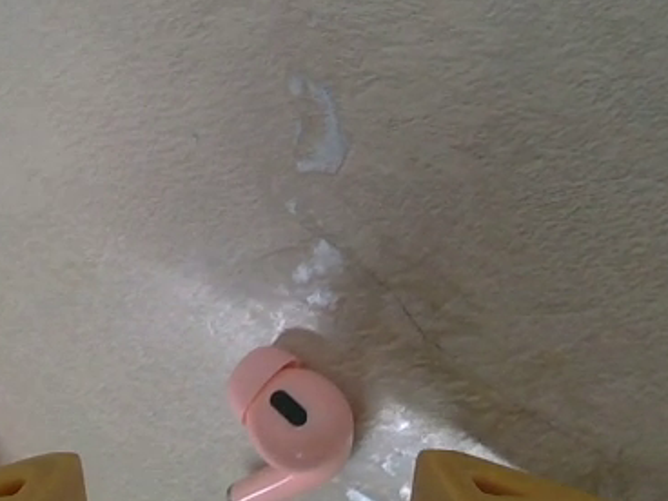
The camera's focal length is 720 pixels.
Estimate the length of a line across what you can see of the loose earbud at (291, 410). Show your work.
Real size ≈ 2.3 cm
Edges: (291, 354), (293, 494)
Size in the image = sqrt((293 - 291)^2 + (494 - 354)^2) = 140 px
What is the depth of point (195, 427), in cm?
13.1
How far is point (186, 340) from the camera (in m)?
0.128
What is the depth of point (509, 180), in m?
0.094
